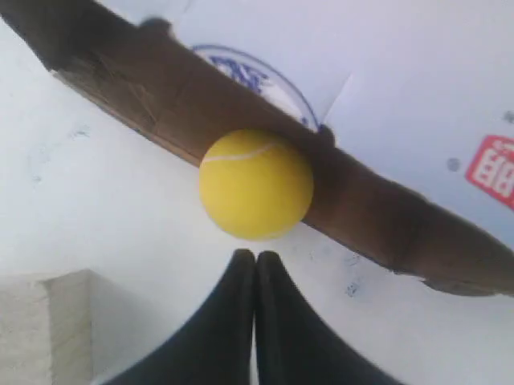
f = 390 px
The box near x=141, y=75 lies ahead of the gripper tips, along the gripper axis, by 13.5cm.
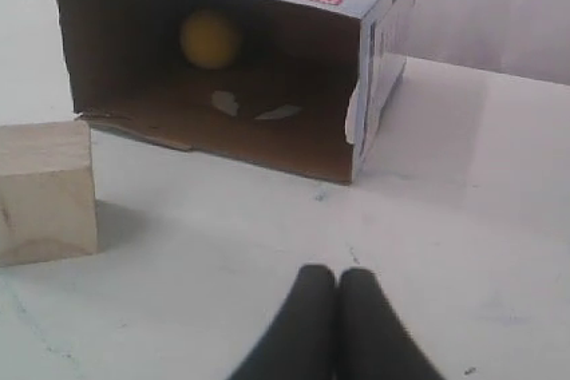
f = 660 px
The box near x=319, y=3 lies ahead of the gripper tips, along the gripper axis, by 34.5cm.
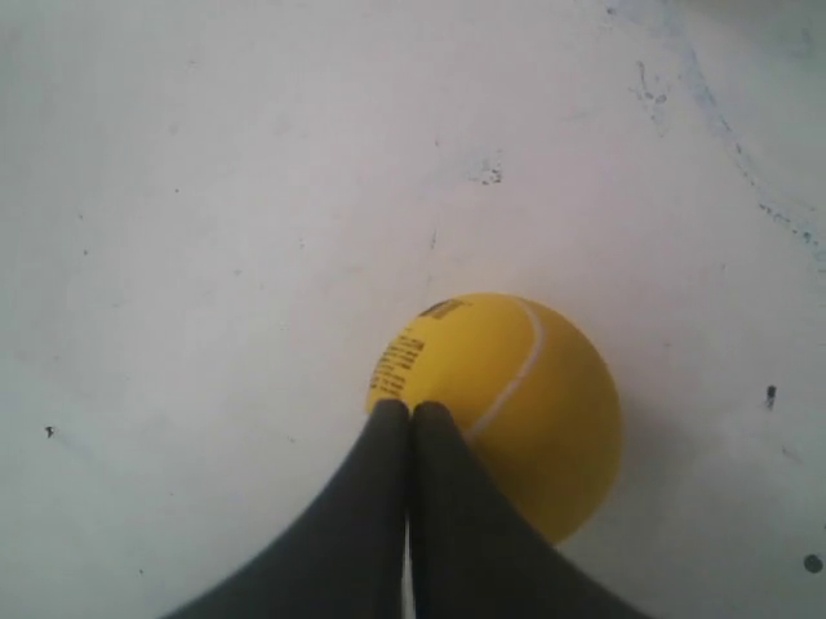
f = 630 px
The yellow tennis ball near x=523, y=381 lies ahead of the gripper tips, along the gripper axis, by 0.7cm.
